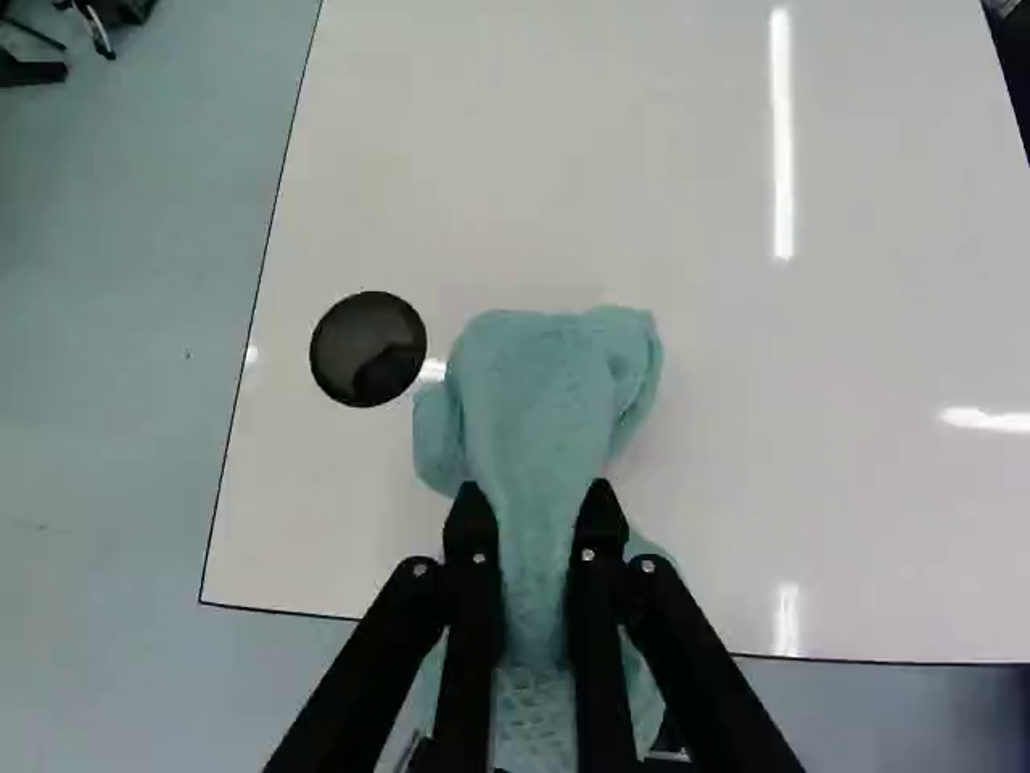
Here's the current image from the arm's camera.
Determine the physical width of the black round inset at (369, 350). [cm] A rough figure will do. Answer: 9
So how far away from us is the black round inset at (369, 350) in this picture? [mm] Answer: 285
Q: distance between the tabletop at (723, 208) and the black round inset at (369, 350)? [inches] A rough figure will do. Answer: 11
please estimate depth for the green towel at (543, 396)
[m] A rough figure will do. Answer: 0.13
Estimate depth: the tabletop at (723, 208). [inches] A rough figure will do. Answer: 11
